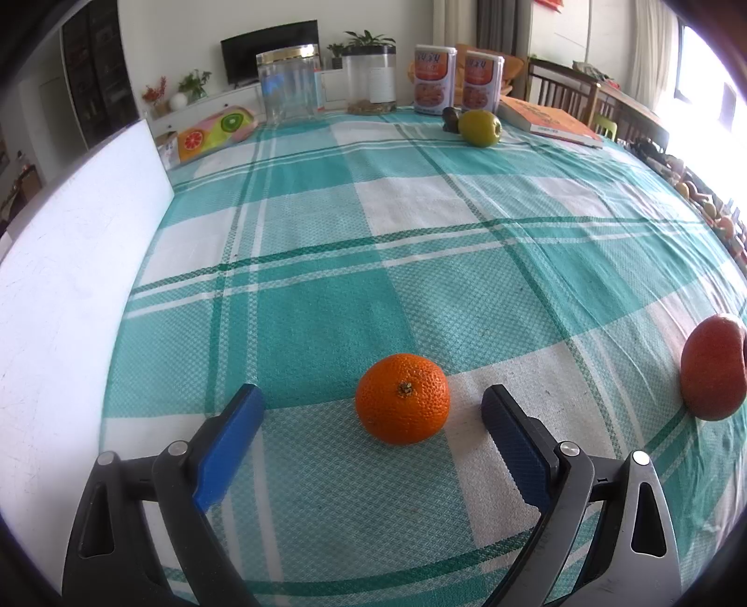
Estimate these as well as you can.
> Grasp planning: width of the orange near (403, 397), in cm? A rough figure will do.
Approximately 3 centimeters.
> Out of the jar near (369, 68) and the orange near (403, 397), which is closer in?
The orange is closer to the camera.
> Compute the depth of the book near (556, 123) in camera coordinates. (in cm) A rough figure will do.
The camera is 34 centimeters from the book near (556, 123).
